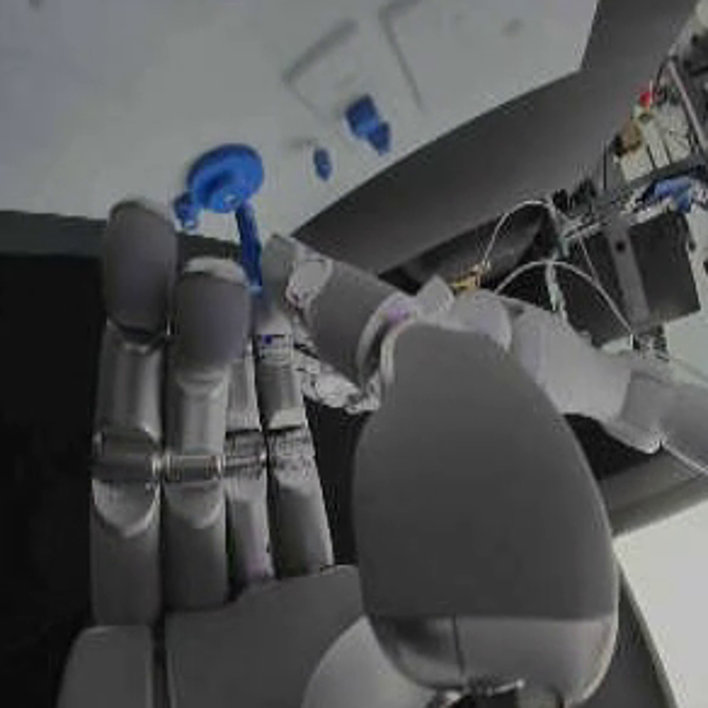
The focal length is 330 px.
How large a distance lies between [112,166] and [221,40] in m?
0.102

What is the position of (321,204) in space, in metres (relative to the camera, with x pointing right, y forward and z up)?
(-0.036, 0.359, 0.137)

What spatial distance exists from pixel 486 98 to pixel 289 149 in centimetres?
18.2

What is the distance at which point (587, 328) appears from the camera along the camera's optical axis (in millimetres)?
1160

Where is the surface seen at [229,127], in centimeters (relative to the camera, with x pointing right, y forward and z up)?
(-8.3, 19.5, 12.6)

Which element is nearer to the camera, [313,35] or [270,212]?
[313,35]

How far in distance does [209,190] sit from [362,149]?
0.459 feet

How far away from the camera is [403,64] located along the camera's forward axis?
0.643ft

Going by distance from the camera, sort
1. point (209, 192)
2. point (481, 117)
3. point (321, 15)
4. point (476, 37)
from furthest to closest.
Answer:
1. point (481, 117)
2. point (209, 192)
3. point (476, 37)
4. point (321, 15)

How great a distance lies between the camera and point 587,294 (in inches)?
43.44

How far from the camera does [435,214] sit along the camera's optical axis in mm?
524

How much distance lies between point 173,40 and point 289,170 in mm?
156

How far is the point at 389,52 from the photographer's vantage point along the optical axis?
18.3 cm

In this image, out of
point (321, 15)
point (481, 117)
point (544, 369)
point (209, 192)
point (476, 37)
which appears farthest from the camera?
point (544, 369)

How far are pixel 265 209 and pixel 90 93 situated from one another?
0.206 metres

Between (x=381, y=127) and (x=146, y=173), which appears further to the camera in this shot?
(x=381, y=127)

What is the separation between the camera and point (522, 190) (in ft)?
1.749

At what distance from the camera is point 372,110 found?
0.680ft

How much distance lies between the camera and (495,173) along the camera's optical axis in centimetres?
43.6

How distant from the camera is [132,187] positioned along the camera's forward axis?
0.195 metres

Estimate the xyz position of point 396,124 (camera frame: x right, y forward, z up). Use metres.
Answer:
(0.039, 0.262, 0.161)

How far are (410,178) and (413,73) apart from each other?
0.571 ft

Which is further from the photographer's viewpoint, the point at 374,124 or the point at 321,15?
the point at 374,124
